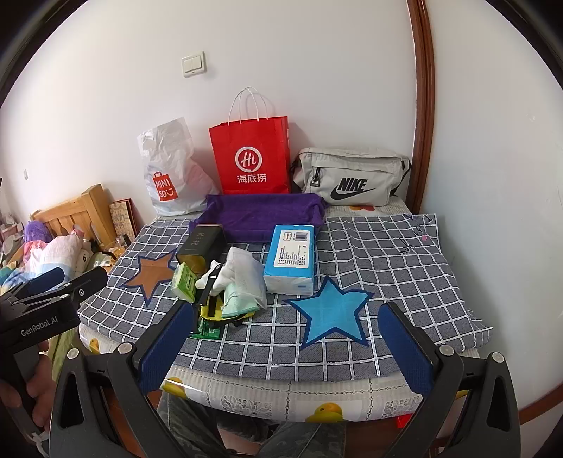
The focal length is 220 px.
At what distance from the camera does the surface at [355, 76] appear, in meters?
Somewhere near 0.547 meters.
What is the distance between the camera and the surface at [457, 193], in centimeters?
Its depth is about 49.6 centimeters.
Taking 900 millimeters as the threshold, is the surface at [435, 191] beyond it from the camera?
no
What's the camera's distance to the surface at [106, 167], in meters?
Approximately 0.752 meters.
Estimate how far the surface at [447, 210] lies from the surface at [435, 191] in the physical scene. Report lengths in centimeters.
Close to 10.1 centimeters.
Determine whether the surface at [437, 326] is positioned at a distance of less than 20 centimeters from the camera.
no
